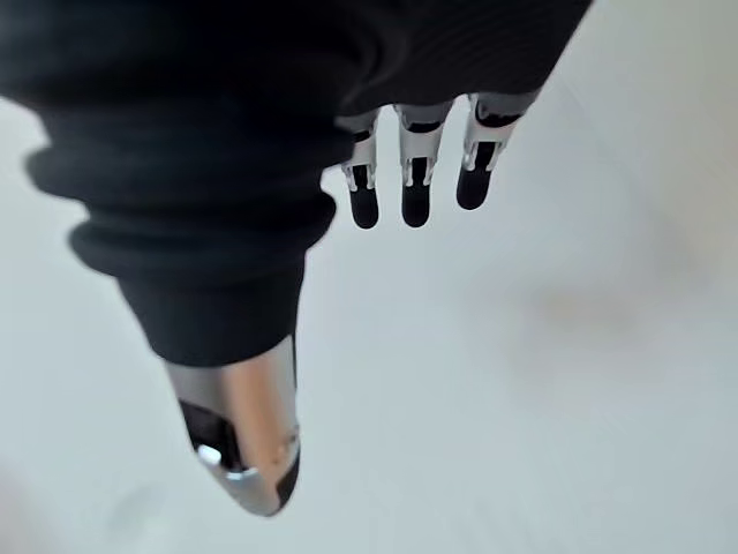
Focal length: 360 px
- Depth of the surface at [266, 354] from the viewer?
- Around 6.4cm.
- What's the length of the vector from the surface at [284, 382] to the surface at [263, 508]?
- Around 3.3cm.
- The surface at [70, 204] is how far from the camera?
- Around 32.6cm.
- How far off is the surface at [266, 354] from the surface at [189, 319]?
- Around 1.5cm.
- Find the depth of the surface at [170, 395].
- Around 28.2cm.
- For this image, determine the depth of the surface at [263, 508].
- Around 8.0cm.
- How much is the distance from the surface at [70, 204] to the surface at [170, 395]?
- Around 19.8cm.
